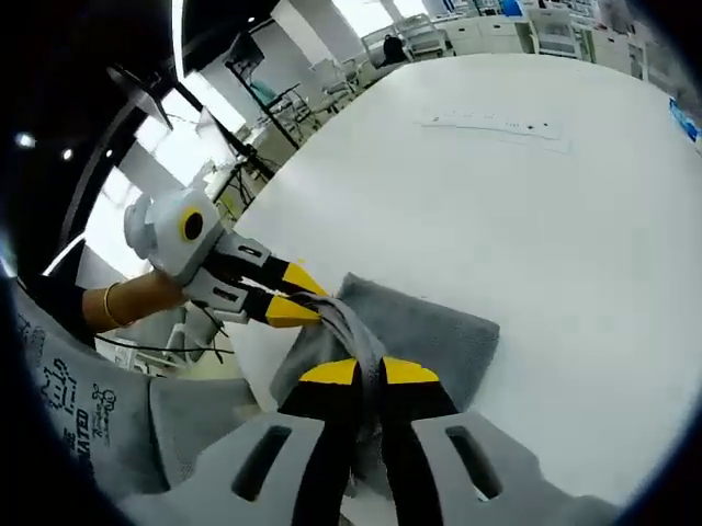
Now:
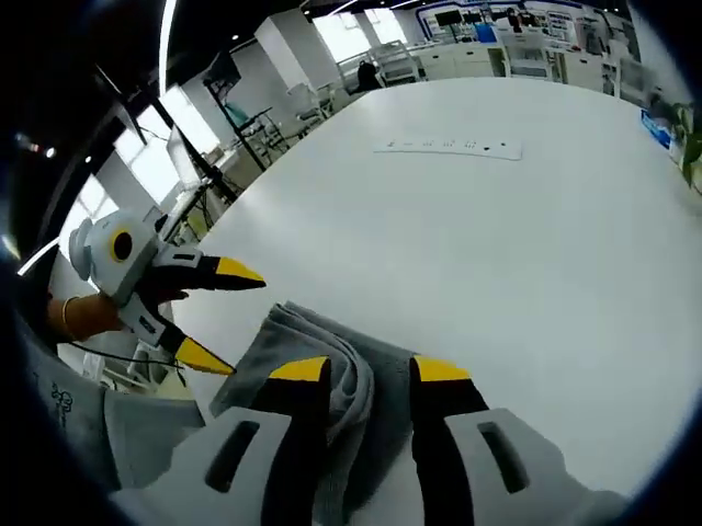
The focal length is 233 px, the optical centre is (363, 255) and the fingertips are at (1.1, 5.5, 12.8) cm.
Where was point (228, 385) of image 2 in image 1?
[285, 365]
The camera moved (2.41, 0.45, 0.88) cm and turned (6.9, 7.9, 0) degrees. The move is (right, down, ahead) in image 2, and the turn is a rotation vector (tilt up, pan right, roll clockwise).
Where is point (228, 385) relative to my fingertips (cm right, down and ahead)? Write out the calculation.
Match in image 1: (285, 365)
Lens distortion: too large to triangulate
Depth ≈ 18.5 cm
Right of the camera ≈ -14.1 cm
Down from the camera ≈ 13.7 cm
Offset = (right, down, depth) - fingertips = (-14.1, 13.7, 18.5) - (1.1, 5.5, 12.8) = (-15.2, 8.2, 5.7) cm
If I closed now, would that point be between the fingertips? no
